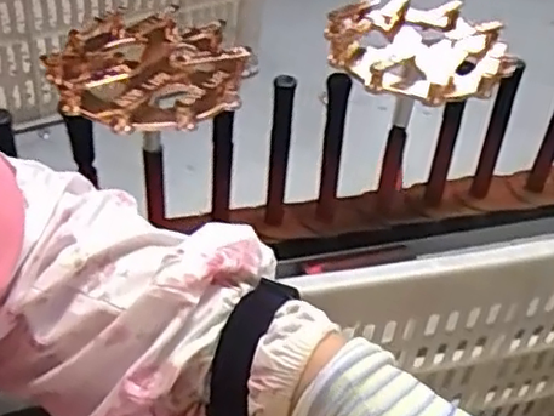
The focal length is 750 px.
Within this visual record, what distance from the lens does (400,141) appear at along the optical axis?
64.2 cm

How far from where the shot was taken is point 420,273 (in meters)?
0.513

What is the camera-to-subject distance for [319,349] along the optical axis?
347 mm

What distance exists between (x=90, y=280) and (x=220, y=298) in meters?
0.068

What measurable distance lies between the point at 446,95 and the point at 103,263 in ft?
0.932

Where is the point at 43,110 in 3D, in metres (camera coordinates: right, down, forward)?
(-0.246, -0.102, 0.775)

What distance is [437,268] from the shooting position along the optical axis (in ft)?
1.694

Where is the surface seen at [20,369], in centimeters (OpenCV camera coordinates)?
(-13.7, 8.6, 39.0)

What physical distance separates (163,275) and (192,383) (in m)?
0.056

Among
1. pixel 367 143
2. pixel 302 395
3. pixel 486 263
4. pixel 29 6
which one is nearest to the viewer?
pixel 302 395

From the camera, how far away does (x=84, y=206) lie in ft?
1.313

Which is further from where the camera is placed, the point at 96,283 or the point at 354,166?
the point at 354,166

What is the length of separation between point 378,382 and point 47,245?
178 millimetres

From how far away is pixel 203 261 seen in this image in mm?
364

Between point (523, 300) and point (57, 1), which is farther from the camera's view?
point (57, 1)

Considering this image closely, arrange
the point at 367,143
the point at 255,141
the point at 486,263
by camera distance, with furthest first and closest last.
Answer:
the point at 255,141 > the point at 367,143 > the point at 486,263

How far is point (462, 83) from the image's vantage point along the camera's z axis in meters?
0.546

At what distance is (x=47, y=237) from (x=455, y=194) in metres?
0.436

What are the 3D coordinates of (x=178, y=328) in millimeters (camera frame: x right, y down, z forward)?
(-48, 58, 360)

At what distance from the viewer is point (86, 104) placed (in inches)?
18.90

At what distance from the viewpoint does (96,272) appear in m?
0.375

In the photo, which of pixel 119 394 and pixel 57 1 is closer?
pixel 119 394

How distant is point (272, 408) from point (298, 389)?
0.018 meters
